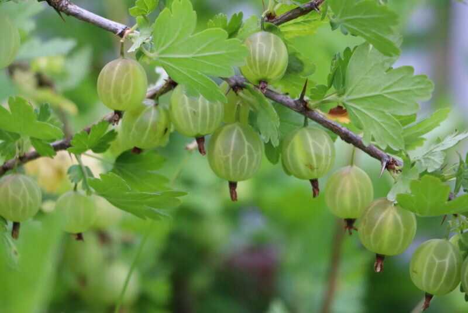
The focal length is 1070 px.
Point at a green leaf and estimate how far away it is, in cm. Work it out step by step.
Position in the image: (381, 95)
Edge pixels: (367, 44), (396, 149)
Apparent size = sqrt((396 - 367)^2 + (149 - 44)^2) = 109 px
Physical size ≈ 3.1 cm
Depth = focal length * physical size / apparent size = 1070 * 3.1 / 109 = 30.4 cm
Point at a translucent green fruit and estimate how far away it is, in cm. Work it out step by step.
Position in the image: (386, 229)
Edge pixels: (379, 271), (389, 201)
Apparent size = sqrt((389 - 379)^2 + (271 - 201)^2) = 71 px
Physical size ≈ 2.0 cm
Depth = focal length * physical size / apparent size = 1070 * 2.0 / 71 = 30.1 cm
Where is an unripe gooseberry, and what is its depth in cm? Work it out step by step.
Position in the image: (235, 153)
Edge pixels: (232, 200), (237, 122)
Apparent size = sqrt((237 - 232)^2 + (200 - 122)^2) = 78 px
Physical size ≈ 2.2 cm
Depth = focal length * physical size / apparent size = 1070 * 2.2 / 78 = 30.2 cm
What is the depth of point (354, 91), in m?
0.304
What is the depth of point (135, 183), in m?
0.343
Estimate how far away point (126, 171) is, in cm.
34.3
